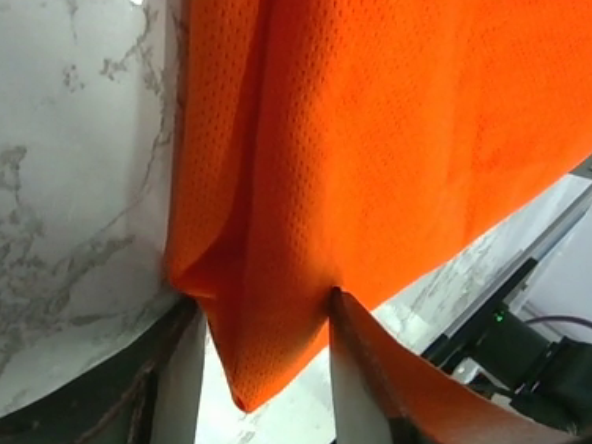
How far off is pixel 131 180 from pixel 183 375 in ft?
0.126

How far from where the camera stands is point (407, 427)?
7.2 centimetres

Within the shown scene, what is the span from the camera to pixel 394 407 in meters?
0.080

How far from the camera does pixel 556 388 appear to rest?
21.99 inches

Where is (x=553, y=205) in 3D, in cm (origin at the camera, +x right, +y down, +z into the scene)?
(22.8, -1.5, 55.7)

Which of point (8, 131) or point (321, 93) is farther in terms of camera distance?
point (321, 93)

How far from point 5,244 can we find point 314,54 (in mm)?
57

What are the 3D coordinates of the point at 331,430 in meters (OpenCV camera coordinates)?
(0.023, 0.140, 0.414)

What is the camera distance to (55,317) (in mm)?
112

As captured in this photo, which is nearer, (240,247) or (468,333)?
(240,247)

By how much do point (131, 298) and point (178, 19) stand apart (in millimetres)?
61

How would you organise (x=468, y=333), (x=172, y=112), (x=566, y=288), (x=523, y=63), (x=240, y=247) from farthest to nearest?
(x=566, y=288)
(x=468, y=333)
(x=523, y=63)
(x=240, y=247)
(x=172, y=112)

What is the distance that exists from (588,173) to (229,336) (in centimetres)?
17.5

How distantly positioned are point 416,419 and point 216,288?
67 mm

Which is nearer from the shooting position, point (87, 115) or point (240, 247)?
point (87, 115)

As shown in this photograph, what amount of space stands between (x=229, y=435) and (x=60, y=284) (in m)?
0.155

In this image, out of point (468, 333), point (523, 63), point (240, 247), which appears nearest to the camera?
point (240, 247)

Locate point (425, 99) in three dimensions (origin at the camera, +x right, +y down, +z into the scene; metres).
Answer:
(0.027, -0.026, 0.131)

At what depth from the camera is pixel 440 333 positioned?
0.518m

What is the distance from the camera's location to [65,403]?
0.080 metres

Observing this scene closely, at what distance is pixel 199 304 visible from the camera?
136 mm

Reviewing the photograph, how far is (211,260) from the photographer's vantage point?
5.09 inches

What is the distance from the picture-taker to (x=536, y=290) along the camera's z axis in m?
0.940
